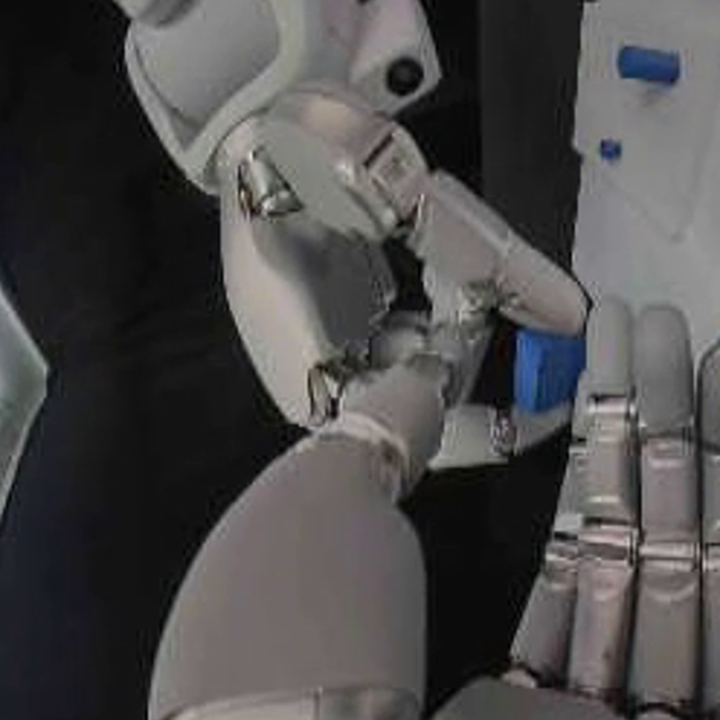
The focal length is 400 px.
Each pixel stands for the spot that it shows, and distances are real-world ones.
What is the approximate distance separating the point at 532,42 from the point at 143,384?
1.335 m

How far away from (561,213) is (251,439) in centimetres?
79.4

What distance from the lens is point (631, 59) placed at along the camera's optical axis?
0.164m

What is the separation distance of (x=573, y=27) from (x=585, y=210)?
0.489 ft

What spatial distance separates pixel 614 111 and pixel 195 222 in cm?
160.3

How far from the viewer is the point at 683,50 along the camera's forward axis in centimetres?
15.2

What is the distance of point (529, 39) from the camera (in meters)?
0.396

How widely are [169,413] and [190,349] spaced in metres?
0.230

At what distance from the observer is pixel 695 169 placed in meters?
0.168

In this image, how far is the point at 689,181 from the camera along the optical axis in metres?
0.174

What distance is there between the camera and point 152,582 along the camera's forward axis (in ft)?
2.610

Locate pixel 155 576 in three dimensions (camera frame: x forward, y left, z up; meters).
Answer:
(0.804, 0.487, -0.353)

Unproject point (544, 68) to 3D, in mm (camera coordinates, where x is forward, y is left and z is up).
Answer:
(374, -180, 273)

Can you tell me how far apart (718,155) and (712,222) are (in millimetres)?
34

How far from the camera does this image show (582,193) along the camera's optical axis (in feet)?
1.092

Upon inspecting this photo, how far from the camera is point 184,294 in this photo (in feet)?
5.136

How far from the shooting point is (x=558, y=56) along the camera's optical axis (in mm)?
337

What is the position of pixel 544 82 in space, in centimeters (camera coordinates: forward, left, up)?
(38.2, -18.4, 26.2)

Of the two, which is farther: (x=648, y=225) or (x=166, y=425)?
(x=166, y=425)
